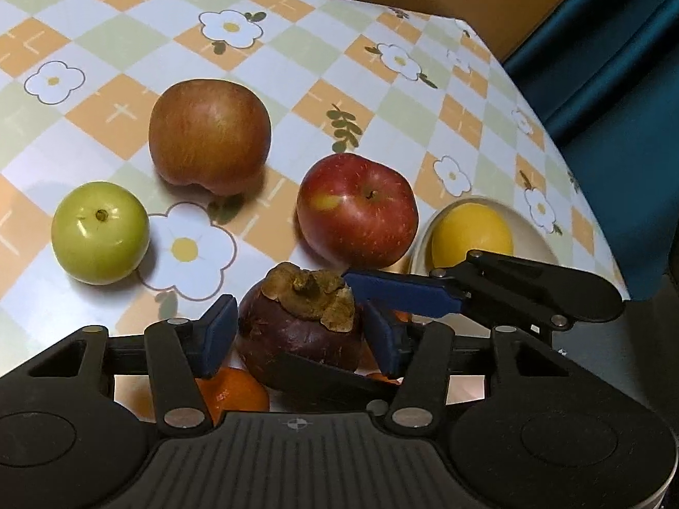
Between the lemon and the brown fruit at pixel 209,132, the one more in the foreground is the brown fruit.
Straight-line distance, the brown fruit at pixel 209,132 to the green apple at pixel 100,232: 2.6 inches.
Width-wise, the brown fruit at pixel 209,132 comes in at 2.4 inches.
